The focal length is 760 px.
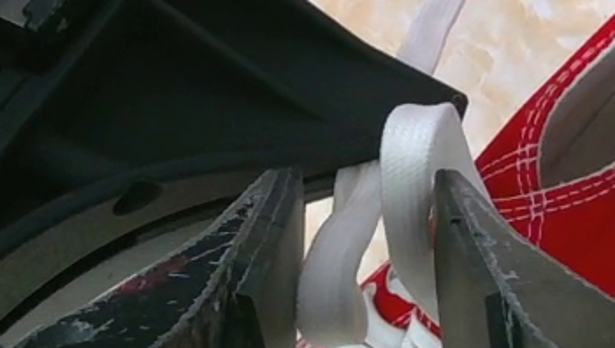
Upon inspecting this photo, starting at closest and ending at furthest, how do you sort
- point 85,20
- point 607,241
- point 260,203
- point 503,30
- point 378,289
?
point 260,203, point 85,20, point 607,241, point 378,289, point 503,30

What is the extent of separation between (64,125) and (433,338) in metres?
0.11

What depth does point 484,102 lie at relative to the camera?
0.882 ft

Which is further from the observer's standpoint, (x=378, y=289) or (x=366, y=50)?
(x=378, y=289)

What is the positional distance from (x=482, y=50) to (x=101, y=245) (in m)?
0.17

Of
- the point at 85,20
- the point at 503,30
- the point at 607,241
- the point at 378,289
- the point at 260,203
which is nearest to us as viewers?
the point at 260,203

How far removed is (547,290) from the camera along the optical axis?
3.44 inches

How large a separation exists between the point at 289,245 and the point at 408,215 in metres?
0.03

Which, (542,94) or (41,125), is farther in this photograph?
(542,94)

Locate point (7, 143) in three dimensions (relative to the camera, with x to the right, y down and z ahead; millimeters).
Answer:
(-50, -6, 133)

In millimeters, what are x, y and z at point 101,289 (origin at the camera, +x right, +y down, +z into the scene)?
(-42, 23, 165)

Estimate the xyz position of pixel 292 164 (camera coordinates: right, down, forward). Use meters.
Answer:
(-0.003, -0.002, 0.160)

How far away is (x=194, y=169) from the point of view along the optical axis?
0.15m

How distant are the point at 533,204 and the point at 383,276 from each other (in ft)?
0.17

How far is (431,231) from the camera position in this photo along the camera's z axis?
5.73 inches

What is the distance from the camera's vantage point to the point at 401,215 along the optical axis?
14.7 centimetres

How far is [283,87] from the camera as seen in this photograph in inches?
6.40

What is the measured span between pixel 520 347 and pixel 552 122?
0.12 metres

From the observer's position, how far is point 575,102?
6.90 inches

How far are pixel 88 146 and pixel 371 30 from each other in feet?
0.63

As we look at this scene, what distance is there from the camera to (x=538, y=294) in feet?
0.28

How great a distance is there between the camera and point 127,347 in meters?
0.07

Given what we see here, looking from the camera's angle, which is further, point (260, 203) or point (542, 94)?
point (542, 94)
